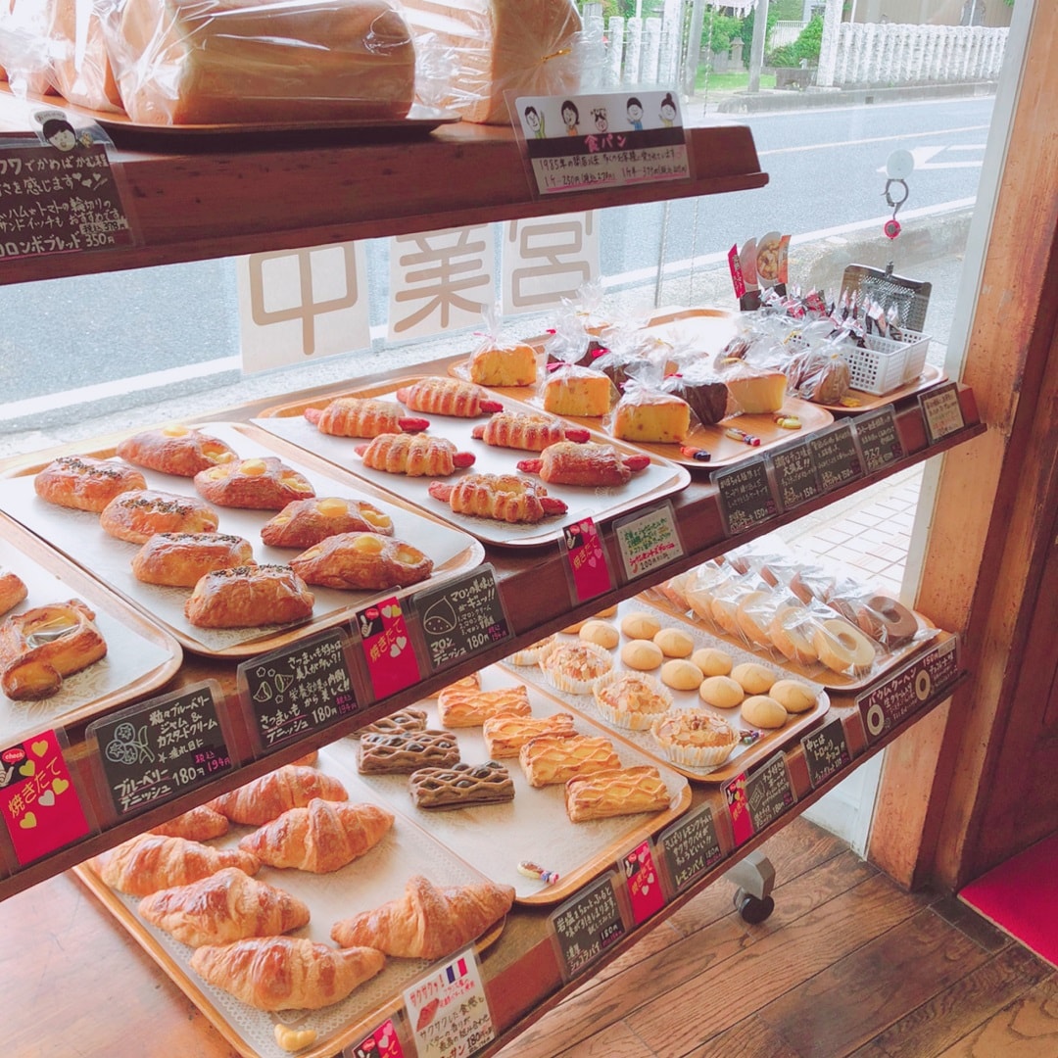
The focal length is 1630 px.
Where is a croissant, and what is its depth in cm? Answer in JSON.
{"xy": [286, 970], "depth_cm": 130.7}
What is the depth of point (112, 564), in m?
1.304
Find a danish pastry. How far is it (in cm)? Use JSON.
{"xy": [361, 562], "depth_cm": 128.6}
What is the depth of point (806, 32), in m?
2.024
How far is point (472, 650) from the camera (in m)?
1.280
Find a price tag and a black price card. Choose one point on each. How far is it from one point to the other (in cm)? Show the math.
Price tag: at (603, 140), depth ~ 130.2 cm
Black price card: at (161, 748), depth ~ 111.3 cm
Difference in the image plane ~ 55.6 cm
Depth difference = 130.2 - 111.3 = 18.9 cm
Distance = sqrt(difference in the image plane**2 + depth difference**2) = sqrt(55.6**2 + 18.9**2) = 58.7 cm
